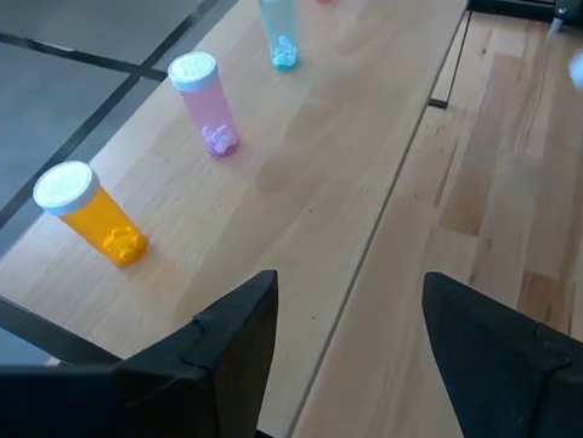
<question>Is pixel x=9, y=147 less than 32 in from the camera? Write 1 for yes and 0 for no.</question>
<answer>0</answer>
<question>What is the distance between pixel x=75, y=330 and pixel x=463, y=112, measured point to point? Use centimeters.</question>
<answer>43.7 cm</answer>
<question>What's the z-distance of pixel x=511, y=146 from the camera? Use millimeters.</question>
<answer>414 mm</answer>
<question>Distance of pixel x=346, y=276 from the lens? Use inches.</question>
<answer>8.0 in</answer>
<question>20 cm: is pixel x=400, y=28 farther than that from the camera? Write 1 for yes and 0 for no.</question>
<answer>1</answer>
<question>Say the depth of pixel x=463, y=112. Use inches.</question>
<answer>17.8 in</answer>
